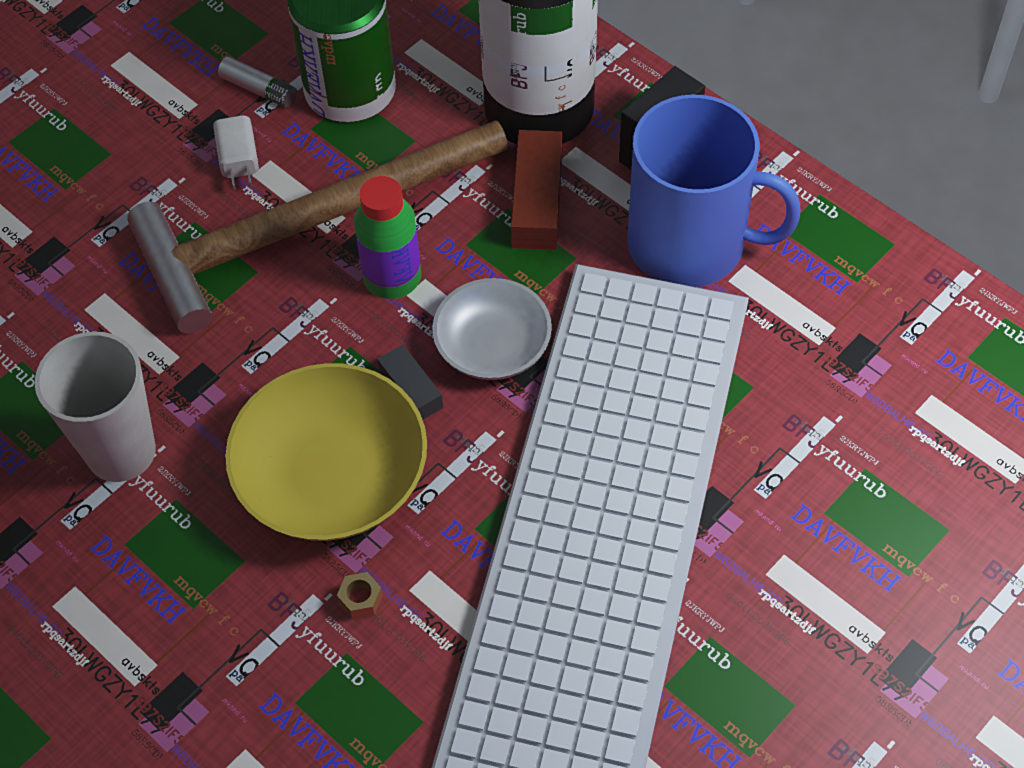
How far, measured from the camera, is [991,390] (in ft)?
4.05

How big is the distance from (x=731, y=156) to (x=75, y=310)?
499 millimetres

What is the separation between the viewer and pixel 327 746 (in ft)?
3.63

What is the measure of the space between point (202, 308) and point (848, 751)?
54.9cm

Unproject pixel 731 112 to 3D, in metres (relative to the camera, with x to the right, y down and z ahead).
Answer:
(0.156, -0.193, 1.230)

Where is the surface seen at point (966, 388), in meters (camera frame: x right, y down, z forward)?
(0.325, 0.003, 1.236)

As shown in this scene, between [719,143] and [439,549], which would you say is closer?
[439,549]

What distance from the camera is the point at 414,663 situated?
1.14m

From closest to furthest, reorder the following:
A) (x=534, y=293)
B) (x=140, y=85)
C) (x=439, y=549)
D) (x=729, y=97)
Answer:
(x=439, y=549)
(x=534, y=293)
(x=140, y=85)
(x=729, y=97)

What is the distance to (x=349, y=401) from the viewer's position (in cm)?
122.6

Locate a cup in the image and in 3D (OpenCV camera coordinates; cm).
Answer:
(95, 389), at (-28.8, 0.4, 119.6)

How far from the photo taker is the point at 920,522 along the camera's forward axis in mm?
1182

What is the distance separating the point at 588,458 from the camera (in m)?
1.20

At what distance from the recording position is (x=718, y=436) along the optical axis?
1.22 metres

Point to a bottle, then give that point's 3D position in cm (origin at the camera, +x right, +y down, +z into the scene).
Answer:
(387, 239), at (-8.8, -10.2, 122.5)

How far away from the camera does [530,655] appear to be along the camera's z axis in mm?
1122

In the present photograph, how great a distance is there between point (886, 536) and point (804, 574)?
64 mm

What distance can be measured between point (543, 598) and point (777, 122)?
142.0 cm

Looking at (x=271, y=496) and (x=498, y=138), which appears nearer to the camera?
(x=271, y=496)
